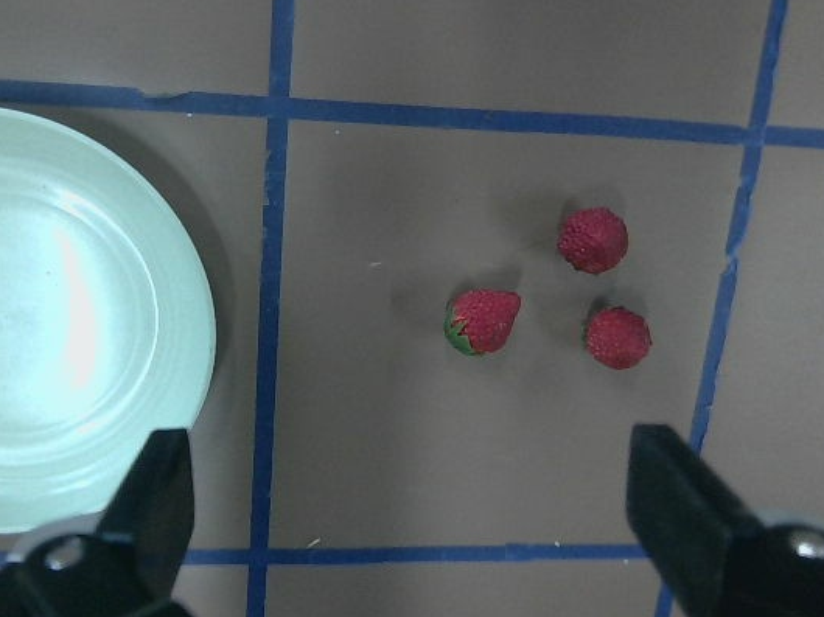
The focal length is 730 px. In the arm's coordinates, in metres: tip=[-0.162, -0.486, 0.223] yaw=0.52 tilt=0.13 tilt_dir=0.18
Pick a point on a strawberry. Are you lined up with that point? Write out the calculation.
Strawberry: at (484, 313)
Spot straight below the gripper: (338, 247)
Offset right in the picture ≈ 0.067 m
Offset up in the picture ≈ -0.030 m
Picture right, in the arm's axes = (cos(yaw), sin(yaw)) = (cos(0.52), sin(0.52)) = (0.868, 0.497)
Picture up, in the arm's axes = (-sin(yaw), cos(yaw)) = (-0.497, 0.868)
Move = offset right · picture right + offset up · picture up = 0.067 · (0.868, 0.497) + (-0.030) · (-0.497, 0.868) = (0.073, 0.007) m
Target = tip + move = (-0.162, -0.486) + (0.073, 0.007) = (-0.089, -0.479) m
Length of the move = √(0.073² + 0.007²) = 0.073 m
Lined up (within 0.02 m)? 0.073 ≥ 0.02, so no
